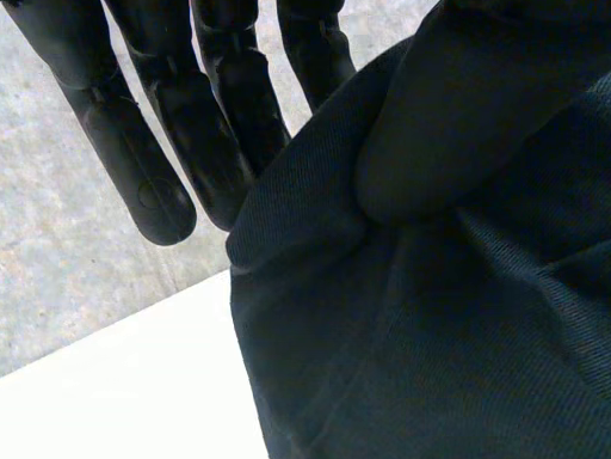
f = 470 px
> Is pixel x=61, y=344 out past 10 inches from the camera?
yes
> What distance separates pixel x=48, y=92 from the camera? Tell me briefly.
Looks like 21.6 inches.
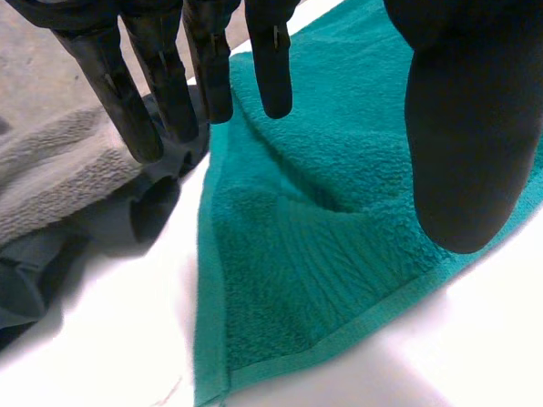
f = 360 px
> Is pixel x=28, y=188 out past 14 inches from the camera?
no
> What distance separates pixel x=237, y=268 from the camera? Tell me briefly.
Looks like 7.5 inches.
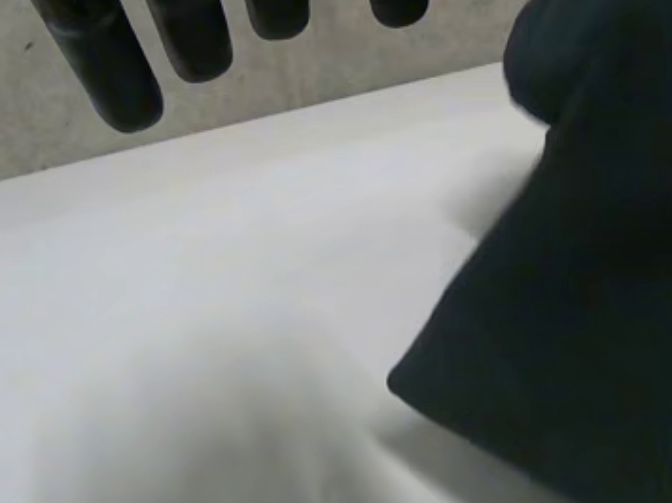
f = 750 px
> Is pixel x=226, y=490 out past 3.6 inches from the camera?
yes
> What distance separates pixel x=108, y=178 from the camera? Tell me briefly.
Looks like 22.9 inches.
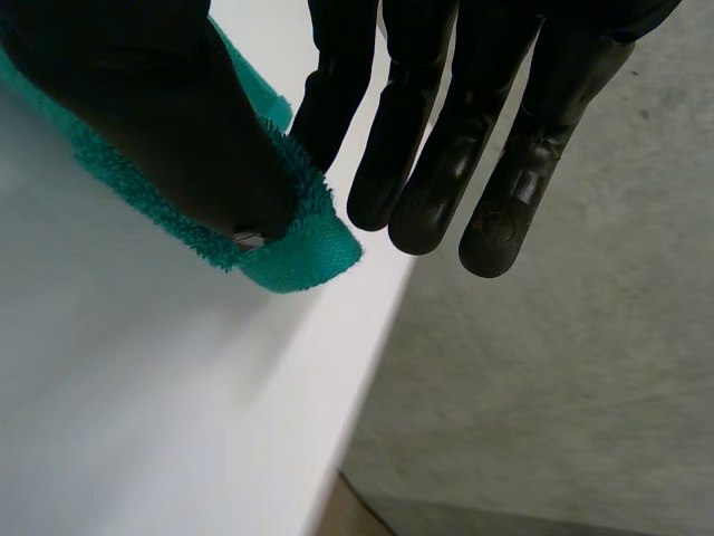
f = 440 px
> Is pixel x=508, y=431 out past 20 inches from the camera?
yes
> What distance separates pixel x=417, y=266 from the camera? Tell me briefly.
Looks like 30.3 inches.
